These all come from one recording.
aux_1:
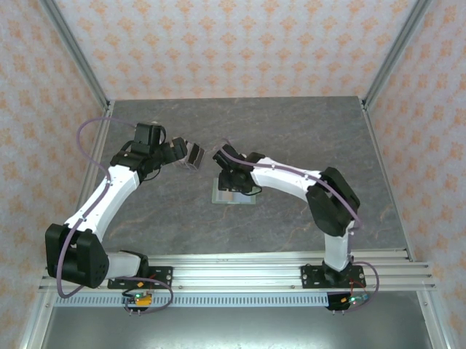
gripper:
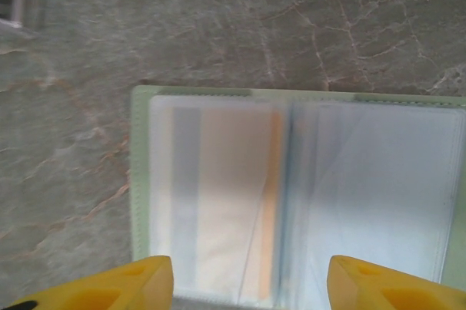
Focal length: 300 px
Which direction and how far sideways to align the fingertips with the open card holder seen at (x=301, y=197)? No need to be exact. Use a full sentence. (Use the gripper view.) The horizontal offset in the image from the tool tip to the open card holder seen at (x=301, y=197) is 2 cm to the right.
